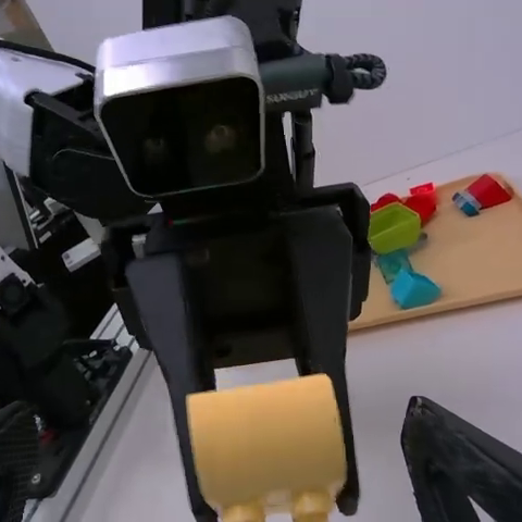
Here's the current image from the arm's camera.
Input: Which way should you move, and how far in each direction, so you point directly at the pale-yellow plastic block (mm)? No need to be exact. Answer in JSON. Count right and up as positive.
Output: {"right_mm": 11, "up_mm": -3}
